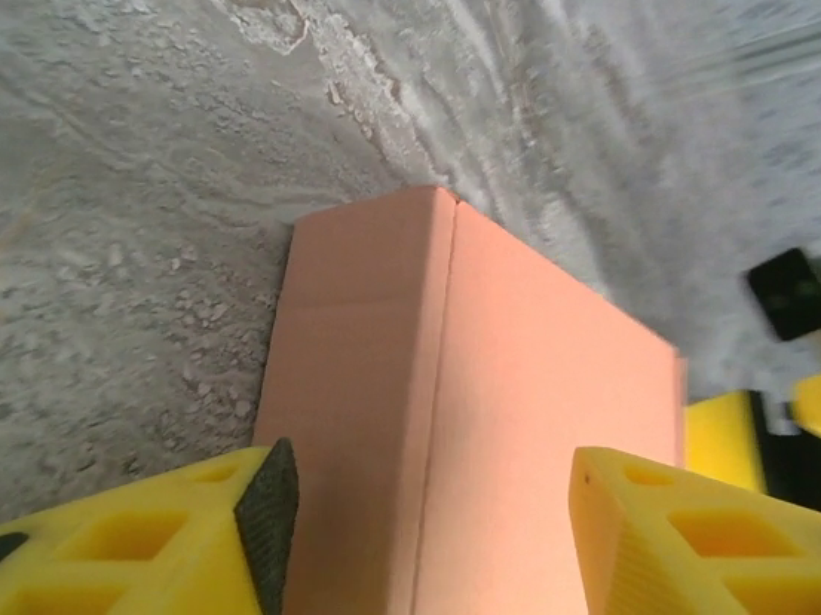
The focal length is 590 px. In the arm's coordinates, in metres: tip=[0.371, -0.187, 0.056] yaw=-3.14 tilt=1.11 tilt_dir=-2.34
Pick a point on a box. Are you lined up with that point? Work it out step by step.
Box: at (459, 392)
Where the gripper would land, going straight down: (415, 477)
Offset right in the image ≈ 0.011 m
Offset up in the image ≈ 0.014 m
Image right, in the arm's axes = (cos(yaw), sin(yaw)) = (cos(-3.14), sin(-3.14)) = (-1.000, -0.002)
Image up, in the arm's axes = (-sin(yaw), cos(yaw)) = (0.002, -1.000)
Move = offset right × image right + offset up × image up = 0.011 × (-1.000, -0.002) + 0.014 × (0.002, -1.000) = (-0.011, -0.014) m
Target = tip + move = (0.371, -0.187) + (-0.011, -0.014) = (0.360, -0.201) m
Length of the move = √((-0.011)² + (-0.014)²) = 0.018 m
Lined up (within 0.02 m)? 0.018 < 0.02, so yes
